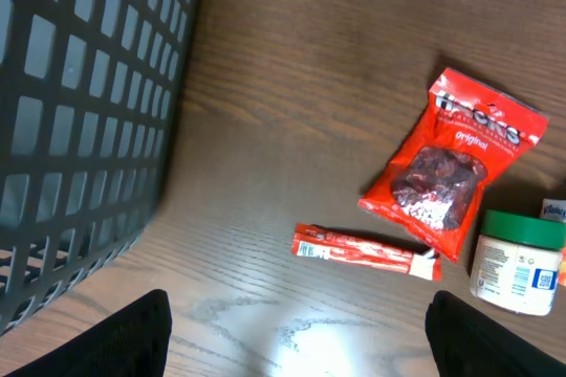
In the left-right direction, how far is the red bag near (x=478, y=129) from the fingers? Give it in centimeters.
16.9 cm right
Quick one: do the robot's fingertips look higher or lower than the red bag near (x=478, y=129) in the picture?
Lower
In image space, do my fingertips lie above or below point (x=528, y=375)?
Above
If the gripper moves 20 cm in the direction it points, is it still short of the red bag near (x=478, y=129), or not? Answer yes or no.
Yes
